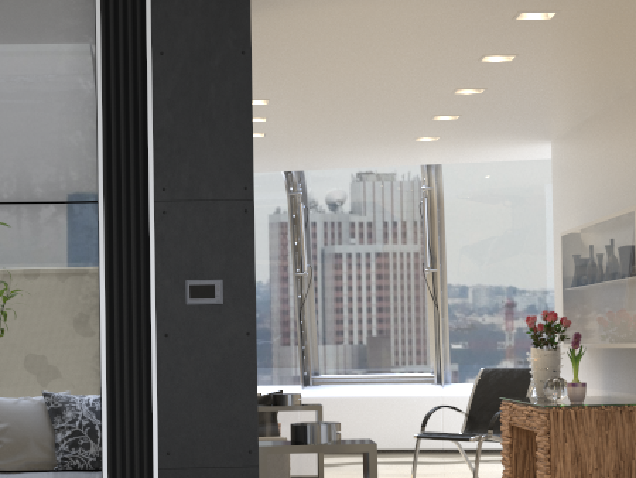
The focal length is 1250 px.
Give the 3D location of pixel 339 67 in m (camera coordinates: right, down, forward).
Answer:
(0.13, -1.07, 7.91)

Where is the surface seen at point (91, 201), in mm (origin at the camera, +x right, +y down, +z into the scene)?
(-660, -108, 3642)

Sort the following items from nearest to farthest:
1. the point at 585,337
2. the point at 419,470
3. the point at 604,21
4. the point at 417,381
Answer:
1. the point at 604,21
2. the point at 585,337
3. the point at 419,470
4. the point at 417,381

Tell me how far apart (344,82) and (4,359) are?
16.7 feet

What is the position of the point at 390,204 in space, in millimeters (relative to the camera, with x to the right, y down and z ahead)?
(776, -365, 13489)

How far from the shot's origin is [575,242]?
31.5 feet

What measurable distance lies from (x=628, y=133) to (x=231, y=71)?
18.8ft

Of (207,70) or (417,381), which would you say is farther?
(417,381)

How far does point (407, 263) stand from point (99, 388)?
33.2 ft

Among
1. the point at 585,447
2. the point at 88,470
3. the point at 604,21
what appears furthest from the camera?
the point at 585,447

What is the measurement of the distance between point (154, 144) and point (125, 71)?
0.77 feet

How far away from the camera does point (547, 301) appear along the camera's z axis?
13442 mm

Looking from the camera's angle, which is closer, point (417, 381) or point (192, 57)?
point (192, 57)

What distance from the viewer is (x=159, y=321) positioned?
3.62m

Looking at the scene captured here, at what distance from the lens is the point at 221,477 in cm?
359

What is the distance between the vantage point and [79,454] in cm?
357

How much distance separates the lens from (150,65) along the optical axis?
3684mm

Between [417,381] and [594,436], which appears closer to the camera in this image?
[594,436]

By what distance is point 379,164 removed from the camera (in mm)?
12145

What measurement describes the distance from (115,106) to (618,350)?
6194 mm

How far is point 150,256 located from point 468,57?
14.7ft

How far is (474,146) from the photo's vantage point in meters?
11.2

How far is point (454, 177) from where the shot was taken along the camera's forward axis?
1327 centimetres
